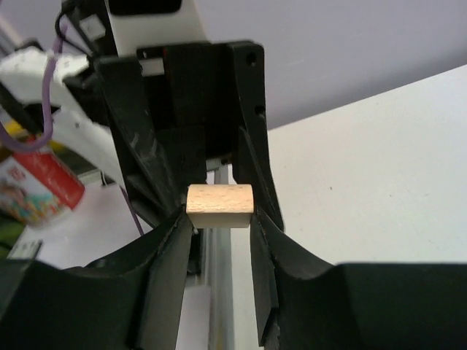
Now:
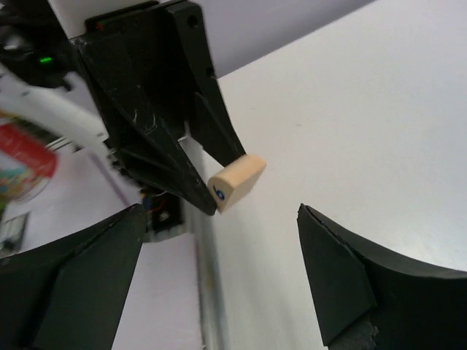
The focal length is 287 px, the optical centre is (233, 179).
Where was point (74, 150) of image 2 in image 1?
[103, 183]
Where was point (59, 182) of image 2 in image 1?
[80, 215]
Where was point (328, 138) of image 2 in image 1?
[362, 205]
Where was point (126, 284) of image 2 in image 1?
on the gripper
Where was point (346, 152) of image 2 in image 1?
[381, 221]
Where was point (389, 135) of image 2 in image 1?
[428, 209]
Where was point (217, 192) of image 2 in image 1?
moved
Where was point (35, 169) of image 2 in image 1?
[60, 198]
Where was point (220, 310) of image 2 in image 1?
out of view
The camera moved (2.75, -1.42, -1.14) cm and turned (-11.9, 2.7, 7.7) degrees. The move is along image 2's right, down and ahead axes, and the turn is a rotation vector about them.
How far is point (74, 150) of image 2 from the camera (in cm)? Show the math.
Same point in image 1: (103, 183)
Lens distortion: small
With the camera's turn undone = (103, 183) rotated by (11.9, -2.7, -7.7) degrees = (82, 141)
Disparity in y = 141 - 150 = -9 px, too small to triangulate
Depth ~ 83.5 cm
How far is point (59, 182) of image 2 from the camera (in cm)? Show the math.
Same point in image 1: (80, 215)
Lens distortion: small
With the camera's turn undone = (80, 215) rotated by (11.9, -2.7, -7.7) degrees = (66, 177)
Disparity in x = 66 - 59 = 7 px, too small to triangulate
Depth ~ 78.6 cm
